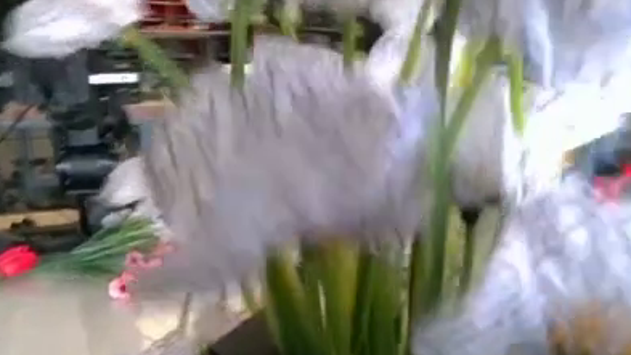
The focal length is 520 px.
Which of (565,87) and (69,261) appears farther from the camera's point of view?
(69,261)

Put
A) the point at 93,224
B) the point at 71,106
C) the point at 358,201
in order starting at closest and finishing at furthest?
1. the point at 358,201
2. the point at 71,106
3. the point at 93,224

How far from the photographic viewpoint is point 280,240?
0.266 feet

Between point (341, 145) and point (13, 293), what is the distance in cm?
70.0

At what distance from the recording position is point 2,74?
58.4cm

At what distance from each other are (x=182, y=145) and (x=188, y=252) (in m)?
0.017

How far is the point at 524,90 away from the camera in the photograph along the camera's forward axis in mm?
87

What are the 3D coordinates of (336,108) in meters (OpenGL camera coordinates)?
(0.003, 0.010, -0.081)

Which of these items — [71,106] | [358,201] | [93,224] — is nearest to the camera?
[358,201]

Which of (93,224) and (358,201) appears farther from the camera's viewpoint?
(93,224)

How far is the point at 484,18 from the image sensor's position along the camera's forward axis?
3.45 inches

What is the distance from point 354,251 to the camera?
8.1cm

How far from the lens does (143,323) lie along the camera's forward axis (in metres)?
0.592

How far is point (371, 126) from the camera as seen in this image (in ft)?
0.264

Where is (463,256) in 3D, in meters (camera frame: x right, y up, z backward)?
(0.024, -0.013, -0.082)

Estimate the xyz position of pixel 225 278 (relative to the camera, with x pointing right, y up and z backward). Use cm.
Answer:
(-1.4, -1.6, -8.2)

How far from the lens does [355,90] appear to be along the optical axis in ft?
0.266

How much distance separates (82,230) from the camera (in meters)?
0.759

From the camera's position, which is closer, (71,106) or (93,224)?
(71,106)

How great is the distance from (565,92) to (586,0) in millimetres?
15
